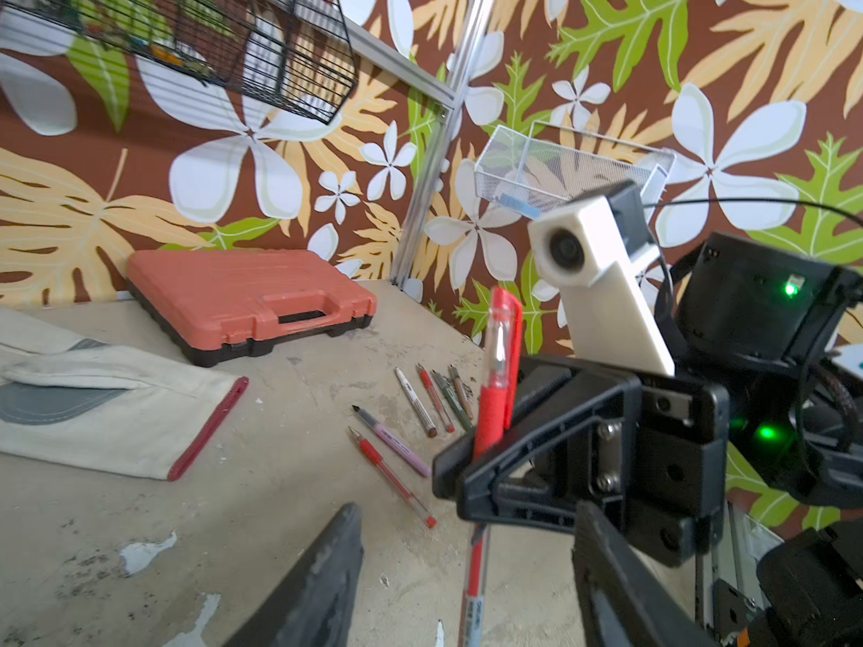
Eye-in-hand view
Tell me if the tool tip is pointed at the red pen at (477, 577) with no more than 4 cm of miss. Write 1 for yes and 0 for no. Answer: 0
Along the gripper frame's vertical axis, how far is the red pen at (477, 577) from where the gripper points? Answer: down 5.4 cm
